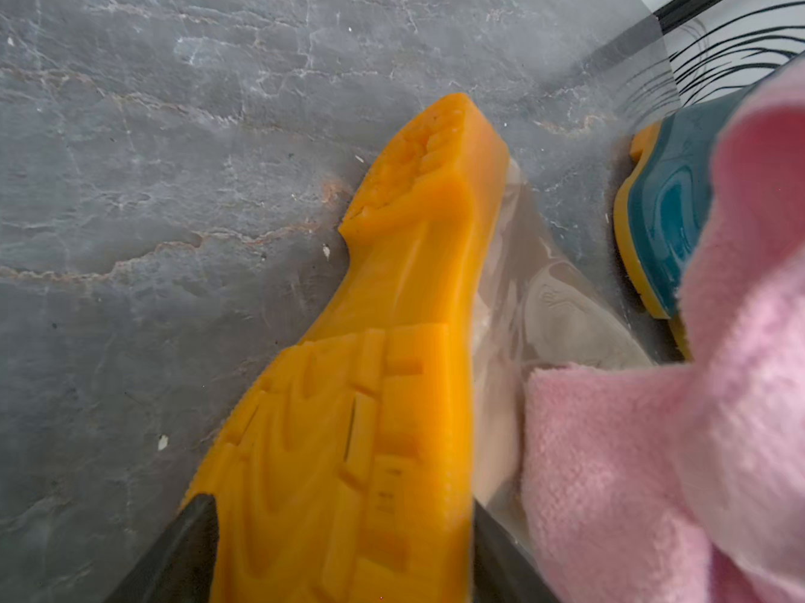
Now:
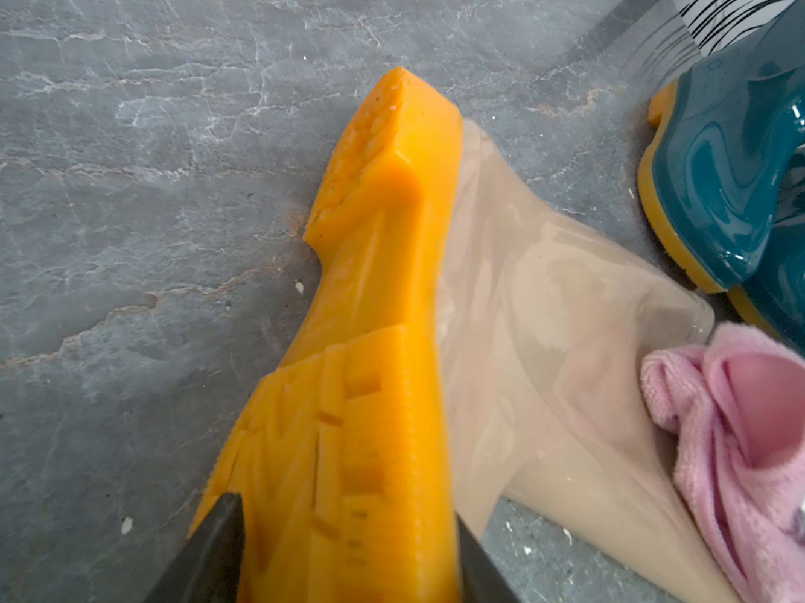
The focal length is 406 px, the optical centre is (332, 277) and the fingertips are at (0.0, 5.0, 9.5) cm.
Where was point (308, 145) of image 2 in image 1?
[345, 117]
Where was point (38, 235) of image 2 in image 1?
[96, 156]
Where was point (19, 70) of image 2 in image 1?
out of view
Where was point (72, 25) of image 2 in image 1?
out of view
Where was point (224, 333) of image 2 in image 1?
[258, 282]
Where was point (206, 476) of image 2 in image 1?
[226, 419]
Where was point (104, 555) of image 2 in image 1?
[141, 466]
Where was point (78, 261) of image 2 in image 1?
[132, 189]
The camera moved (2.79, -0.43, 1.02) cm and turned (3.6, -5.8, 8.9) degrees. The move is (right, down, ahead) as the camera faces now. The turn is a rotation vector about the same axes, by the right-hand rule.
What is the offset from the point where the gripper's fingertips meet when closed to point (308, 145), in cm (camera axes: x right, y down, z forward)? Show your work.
Match in image 1: (345, 117)
Lens distortion: small
With the camera's turn undone = (345, 117) rotated by (-3.6, 5.8, -8.9) degrees = (363, 142)
Parallax in x = 363 - 308 = 55 px
Pixels from centre = 363 - 332 = 31 px
Depth = (focal length * move right - pixels from centre * move ahead) / parallax = (406 * 2.79 - 31 * 1.02) / 55 = (1132.74 - 31.62) / 55 = 1101.12 / 55 = 20.0 cm
Right of the camera: about -1.2 cm
Down from the camera: about -6.1 cm
Offset = (right, down, depth) - fingertips = (-1.2, -6.1, 20.0) - (0.0, 5.0, 9.5) = (-1.2, -11.1, 10.5) cm
Is that point where the fingertips would close? no
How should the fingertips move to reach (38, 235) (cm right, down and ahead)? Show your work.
Match in image 1: (96, 156)
Lens distortion: small
With the camera's turn undone = (96, 156) rotated by (-3.6, 5.8, -8.9) degrees = (138, 221)
Parallax in x = 138 - 38 = 100 px
Pixels from centre = 138 - 332 = -194 px
Depth = (focal length * move right - pixels from centre * move ahead) / parallax = (406 * 2.79 - (-194) * 1.02) / 100 = (1132.74 - (-197.88)) / 100 = 1330.62 / 100 = 13.3 cm
Right of the camera = (x - centre x) * depth / focal length = (38 - 332) * 13.3 / 406 = -9.6 cm
Down from the camera = (y - centre y) * depth / focal length = (235 - 277) * 13.3 / 406 = -1.4 cm
Offset = (right, down, depth) - fingertips = (-9.6, -1.4, 13.3) - (0.0, 5.0, 9.5) = (-9.6, -6.4, 3.8) cm
Is that point where the fingertips would close? no
